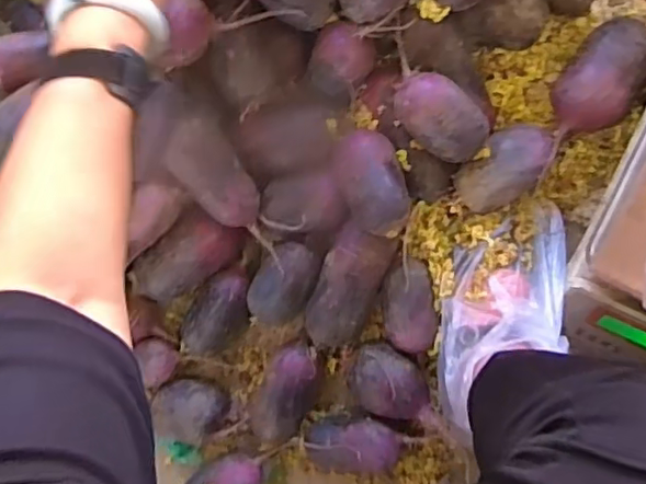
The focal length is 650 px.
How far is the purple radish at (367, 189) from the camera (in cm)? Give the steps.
Edges: (352, 130), (391, 236)
Real size ≈ 10.8 cm
Apparent size = sqrt((391 - 352)^2 + (236 - 130)^2) = 113 px
Distance = focal length * real size / apparent size = 650 * 10.8 / 113 = 62.1 cm
